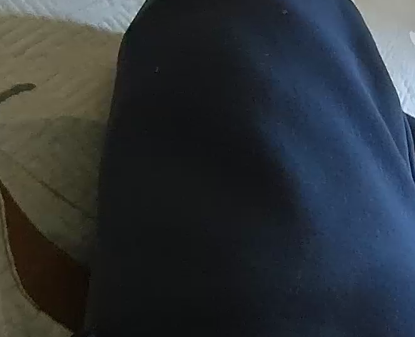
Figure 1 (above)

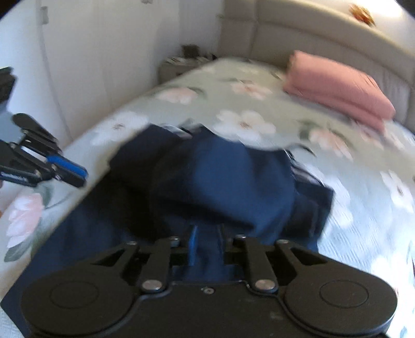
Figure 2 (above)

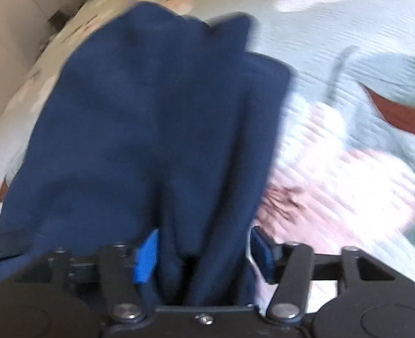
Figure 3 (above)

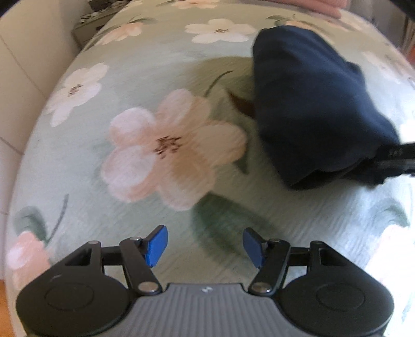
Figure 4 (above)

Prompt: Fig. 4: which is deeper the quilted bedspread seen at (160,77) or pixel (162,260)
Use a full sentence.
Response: Between pixel (162,260) and the quilted bedspread seen at (160,77), the one that lies farther from the camera is the quilted bedspread seen at (160,77).

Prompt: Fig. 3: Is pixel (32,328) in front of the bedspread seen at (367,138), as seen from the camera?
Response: yep

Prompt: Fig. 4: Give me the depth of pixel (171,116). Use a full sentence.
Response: Looking through the camera, pixel (171,116) is about 289 millimeters away.

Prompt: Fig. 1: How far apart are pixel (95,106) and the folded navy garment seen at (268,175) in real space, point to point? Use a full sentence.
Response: The direct distance between pixel (95,106) and the folded navy garment seen at (268,175) works out to 129 millimeters.

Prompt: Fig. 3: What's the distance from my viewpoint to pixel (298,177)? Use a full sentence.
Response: Pixel (298,177) sits 200 millimeters from the camera.

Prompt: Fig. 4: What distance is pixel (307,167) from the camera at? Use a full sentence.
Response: Along the camera's viewing axis, pixel (307,167) is 182 millimeters out.

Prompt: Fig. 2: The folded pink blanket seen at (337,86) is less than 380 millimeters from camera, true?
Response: nope

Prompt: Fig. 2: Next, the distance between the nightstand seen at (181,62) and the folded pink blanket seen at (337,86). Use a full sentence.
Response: As the crow flies, the nightstand seen at (181,62) to the folded pink blanket seen at (337,86) is 1299 millimeters.

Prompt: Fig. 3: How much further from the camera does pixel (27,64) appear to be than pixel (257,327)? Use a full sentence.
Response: Along the depth axis, pixel (27,64) lies beyond pixel (257,327) by 1487 millimeters.

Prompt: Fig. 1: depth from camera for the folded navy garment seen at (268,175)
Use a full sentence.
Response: The folded navy garment seen at (268,175) sits 170 millimeters from the camera.

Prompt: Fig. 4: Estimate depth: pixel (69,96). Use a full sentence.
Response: Measured from the camera, pixel (69,96) is 335 millimeters away.

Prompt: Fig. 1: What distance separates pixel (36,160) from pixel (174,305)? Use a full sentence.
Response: Pixel (36,160) and pixel (174,305) are 115 millimeters apart.

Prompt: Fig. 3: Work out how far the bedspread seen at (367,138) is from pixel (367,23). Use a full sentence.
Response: Pixel (367,23) lies at a distance from the bedspread seen at (367,138) of about 190 millimeters.

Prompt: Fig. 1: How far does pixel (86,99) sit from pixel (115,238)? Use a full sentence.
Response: The distance from pixel (115,238) to pixel (86,99) is 113 millimeters.

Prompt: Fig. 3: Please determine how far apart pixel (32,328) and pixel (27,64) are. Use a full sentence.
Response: The estimated distance from pixel (27,64) to pixel (32,328) is 2118 millimeters.

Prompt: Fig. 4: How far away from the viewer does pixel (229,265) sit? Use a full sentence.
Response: The camera's distance to pixel (229,265) comes out to 208 millimeters.

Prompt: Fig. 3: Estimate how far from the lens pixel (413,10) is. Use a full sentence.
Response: Along the camera's viewing axis, pixel (413,10) is 243 millimeters out.

